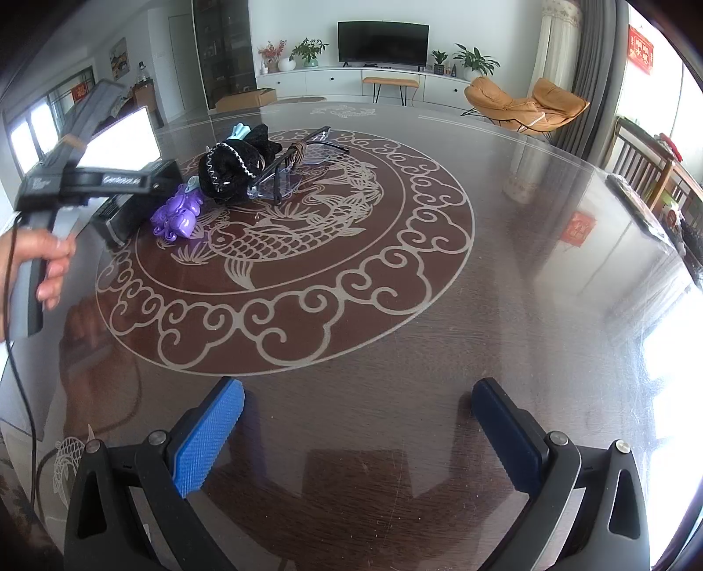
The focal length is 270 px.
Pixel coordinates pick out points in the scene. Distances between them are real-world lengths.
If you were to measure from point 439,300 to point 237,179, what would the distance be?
0.550 feet

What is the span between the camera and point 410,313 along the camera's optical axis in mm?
140

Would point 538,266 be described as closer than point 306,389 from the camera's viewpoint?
No

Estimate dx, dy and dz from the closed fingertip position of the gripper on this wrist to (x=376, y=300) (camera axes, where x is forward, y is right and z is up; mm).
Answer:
(16, 10, 37)

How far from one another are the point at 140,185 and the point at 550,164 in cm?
50.5

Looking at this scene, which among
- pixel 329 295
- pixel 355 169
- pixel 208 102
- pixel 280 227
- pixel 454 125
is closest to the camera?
pixel 329 295

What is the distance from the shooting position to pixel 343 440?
103 millimetres

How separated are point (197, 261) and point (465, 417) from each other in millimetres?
190

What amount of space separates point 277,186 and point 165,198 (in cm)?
10.1

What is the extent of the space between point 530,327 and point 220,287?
0.187 metres

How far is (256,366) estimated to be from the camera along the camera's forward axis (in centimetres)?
12.3

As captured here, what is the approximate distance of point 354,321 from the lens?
138 mm

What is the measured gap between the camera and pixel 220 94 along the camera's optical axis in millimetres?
2303

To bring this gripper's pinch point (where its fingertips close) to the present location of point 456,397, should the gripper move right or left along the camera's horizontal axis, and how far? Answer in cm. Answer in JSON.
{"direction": "right", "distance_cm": 4.5}

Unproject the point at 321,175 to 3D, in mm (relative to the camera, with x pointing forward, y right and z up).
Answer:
(229, -32, 117)

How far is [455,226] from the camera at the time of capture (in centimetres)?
18.5

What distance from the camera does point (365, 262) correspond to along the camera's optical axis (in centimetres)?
16.2

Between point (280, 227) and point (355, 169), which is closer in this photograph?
point (280, 227)

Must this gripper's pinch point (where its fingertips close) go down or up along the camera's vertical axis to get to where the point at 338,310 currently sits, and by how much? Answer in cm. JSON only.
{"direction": "up", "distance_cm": 3.2}

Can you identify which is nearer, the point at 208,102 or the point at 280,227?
the point at 280,227

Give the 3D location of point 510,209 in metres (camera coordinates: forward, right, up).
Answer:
(0.204, 0.139, 0.083)

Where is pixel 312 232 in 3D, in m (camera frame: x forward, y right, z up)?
(0.179, -0.030, 0.048)

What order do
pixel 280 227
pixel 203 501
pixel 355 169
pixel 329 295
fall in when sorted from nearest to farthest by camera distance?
1. pixel 203 501
2. pixel 329 295
3. pixel 280 227
4. pixel 355 169

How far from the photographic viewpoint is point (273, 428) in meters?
0.105

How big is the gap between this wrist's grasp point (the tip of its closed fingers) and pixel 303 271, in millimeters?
69

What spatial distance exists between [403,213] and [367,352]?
11.5 cm

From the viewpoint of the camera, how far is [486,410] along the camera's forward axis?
3.72 inches
